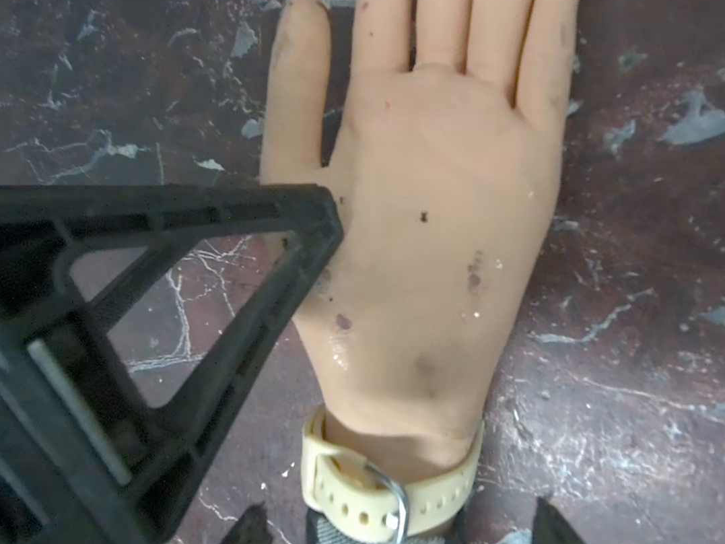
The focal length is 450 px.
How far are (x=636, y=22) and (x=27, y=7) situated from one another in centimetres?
28.0

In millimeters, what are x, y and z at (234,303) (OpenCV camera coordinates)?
(-56, 13, 208)

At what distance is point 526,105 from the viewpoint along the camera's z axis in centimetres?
12.2

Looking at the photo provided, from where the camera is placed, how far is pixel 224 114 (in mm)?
196

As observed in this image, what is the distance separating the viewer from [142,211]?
87 millimetres

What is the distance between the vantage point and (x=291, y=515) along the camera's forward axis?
0.687 feet

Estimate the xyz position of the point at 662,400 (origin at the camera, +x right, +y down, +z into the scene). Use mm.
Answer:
(94, 37, 134)

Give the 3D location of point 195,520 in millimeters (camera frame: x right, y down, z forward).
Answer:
(-84, 118, 240)

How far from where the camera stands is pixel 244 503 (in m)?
0.222

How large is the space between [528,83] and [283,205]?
7.4 centimetres

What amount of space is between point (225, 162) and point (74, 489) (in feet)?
0.473

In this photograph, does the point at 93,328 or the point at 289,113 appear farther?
the point at 289,113

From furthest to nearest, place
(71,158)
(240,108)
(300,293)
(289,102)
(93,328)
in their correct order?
(71,158) → (240,108) → (289,102) → (300,293) → (93,328)

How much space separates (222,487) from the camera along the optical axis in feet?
0.746

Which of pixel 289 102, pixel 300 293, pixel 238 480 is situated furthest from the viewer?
pixel 238 480

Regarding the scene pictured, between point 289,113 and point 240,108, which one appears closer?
point 289,113

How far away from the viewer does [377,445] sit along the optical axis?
0.439 feet

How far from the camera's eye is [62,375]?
0.075 metres

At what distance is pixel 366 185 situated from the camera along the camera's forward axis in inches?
5.11

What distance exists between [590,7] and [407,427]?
127mm

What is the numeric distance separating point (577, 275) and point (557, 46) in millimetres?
64

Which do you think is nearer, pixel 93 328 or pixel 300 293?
pixel 93 328

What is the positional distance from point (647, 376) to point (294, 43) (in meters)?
0.145
